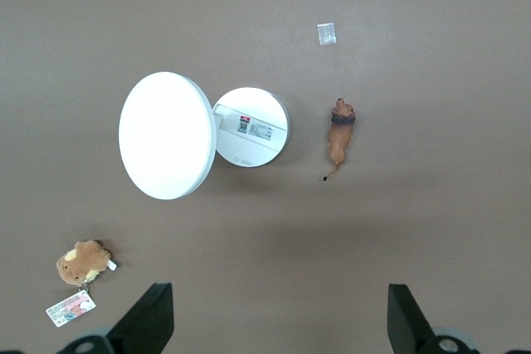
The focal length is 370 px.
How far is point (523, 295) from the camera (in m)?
0.581
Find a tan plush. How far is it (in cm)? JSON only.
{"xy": [80, 265], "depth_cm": 58.2}
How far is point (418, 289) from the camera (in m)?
0.591
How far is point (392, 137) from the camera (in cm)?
55.8
